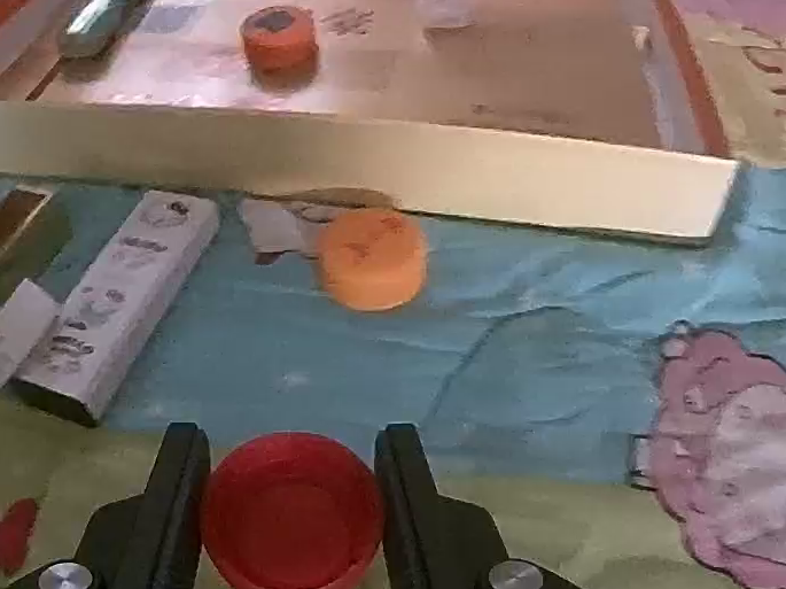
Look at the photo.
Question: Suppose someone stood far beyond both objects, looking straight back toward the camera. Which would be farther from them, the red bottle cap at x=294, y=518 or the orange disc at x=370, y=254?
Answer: the red bottle cap

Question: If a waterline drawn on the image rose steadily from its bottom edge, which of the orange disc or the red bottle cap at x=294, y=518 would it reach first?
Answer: the red bottle cap

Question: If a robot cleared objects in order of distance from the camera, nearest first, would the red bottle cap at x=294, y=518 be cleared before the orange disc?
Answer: yes

